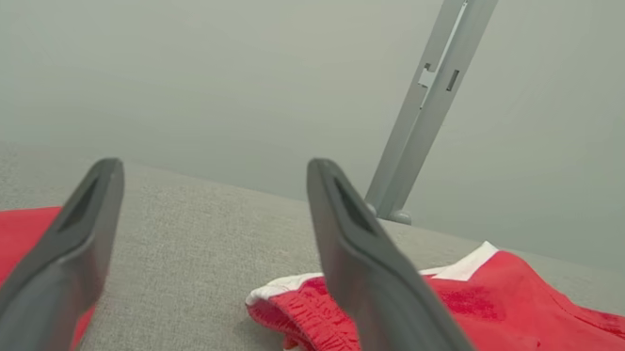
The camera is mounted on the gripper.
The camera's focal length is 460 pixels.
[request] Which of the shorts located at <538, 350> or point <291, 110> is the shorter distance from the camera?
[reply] the shorts located at <538, 350>
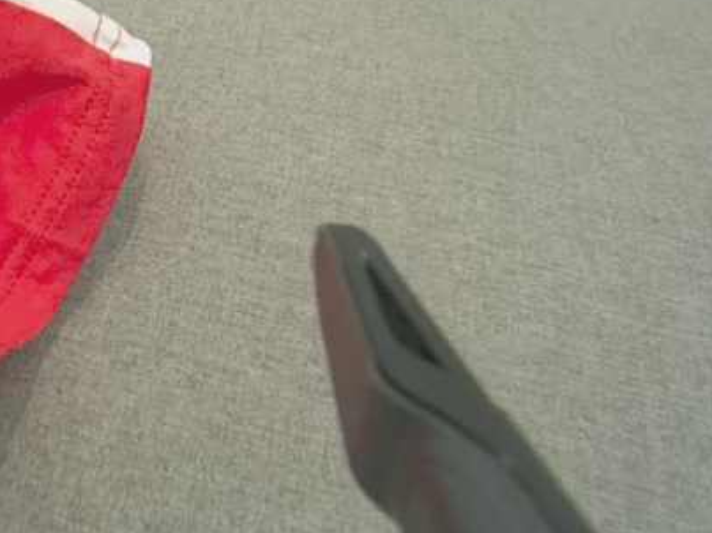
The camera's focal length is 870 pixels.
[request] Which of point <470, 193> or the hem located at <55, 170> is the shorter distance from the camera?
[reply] the hem located at <55, 170>
